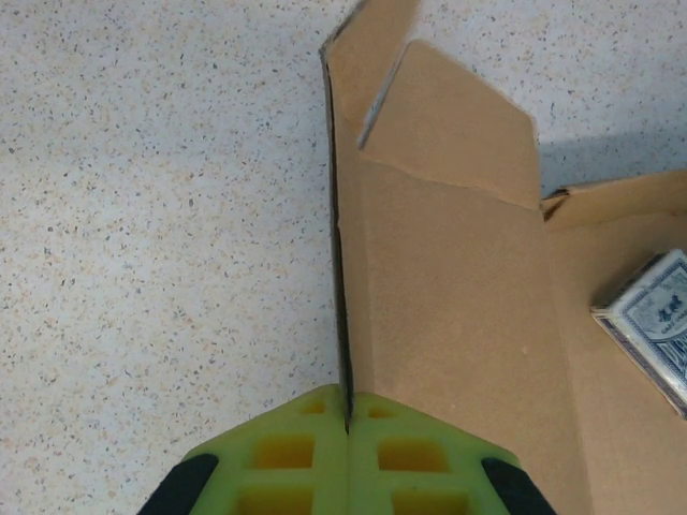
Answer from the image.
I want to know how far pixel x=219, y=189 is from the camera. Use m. 0.293 m.
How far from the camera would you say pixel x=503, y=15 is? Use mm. 317 mm.
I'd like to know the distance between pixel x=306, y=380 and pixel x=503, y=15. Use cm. 30.7 cm.
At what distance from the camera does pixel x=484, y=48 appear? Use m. 0.312 m.
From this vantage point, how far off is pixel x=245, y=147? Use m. 0.298 m.
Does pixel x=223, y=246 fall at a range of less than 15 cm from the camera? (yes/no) No.
